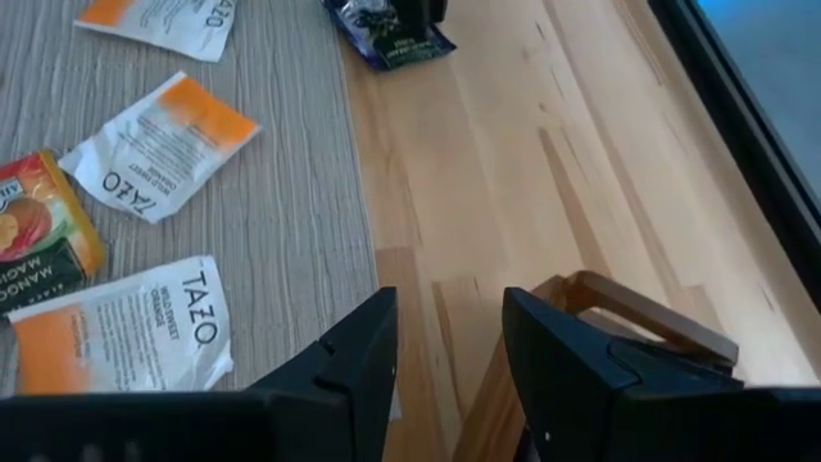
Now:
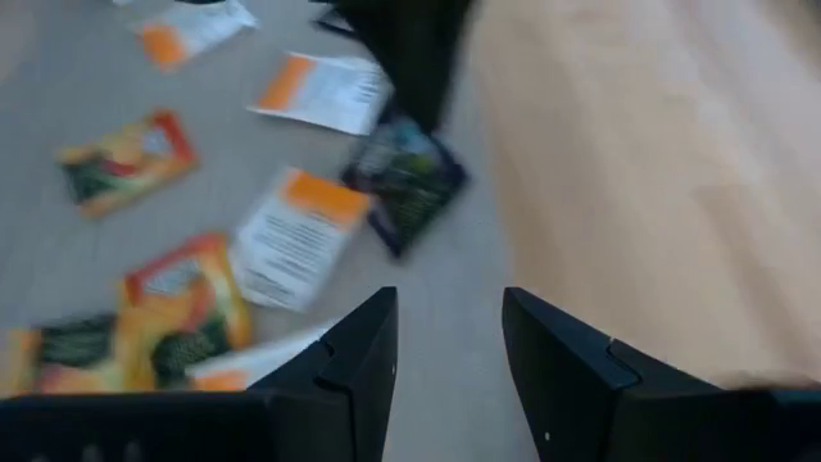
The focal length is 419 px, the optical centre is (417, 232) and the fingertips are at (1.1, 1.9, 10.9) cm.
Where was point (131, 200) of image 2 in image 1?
out of view
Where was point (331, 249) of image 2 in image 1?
[200, 165]
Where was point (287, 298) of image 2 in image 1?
[144, 207]
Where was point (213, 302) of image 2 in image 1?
[47, 227]
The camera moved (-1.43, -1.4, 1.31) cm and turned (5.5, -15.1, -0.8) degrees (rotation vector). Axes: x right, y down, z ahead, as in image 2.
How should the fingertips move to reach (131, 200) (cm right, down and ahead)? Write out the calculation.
Match in image 1: out of view, so can't triangulate
Estimated depth ≈ 25.9 cm
Right of the camera ≈ -17.9 cm
Down from the camera ≈ -2.0 cm
Offset = (right, down, depth) - fingertips = (-17.9, -2.0, 25.9) - (1.1, 1.9, 10.9) = (-19.0, -3.9, 15.0) cm
Would closing now pinch that exact spot? no
